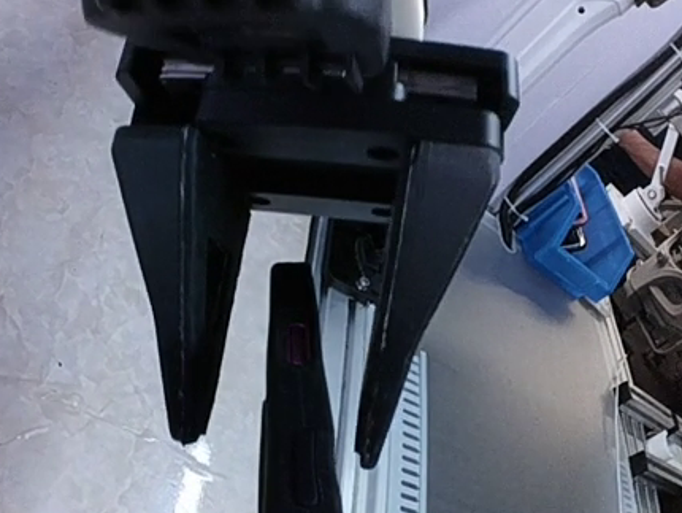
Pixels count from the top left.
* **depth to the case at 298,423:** 0.092 m
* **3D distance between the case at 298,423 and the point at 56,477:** 0.238 m
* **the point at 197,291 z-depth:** 0.129 m
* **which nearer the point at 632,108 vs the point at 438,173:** the point at 438,173
